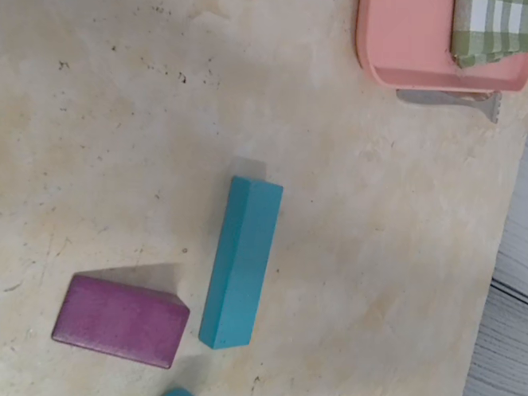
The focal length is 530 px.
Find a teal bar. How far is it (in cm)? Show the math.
Position in the image: (254, 202)
Edges: (222, 348), (258, 181)
Size in pixels = √((258 − 222)² + (348 − 181)²) = 171 px
True size ≈ 9.1 cm
Depth = focal length × true size / size in pixels = 530 × 9.1 / 171 = 28.2 cm
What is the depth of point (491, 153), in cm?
57.1
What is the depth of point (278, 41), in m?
0.309
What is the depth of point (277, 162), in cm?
32.7
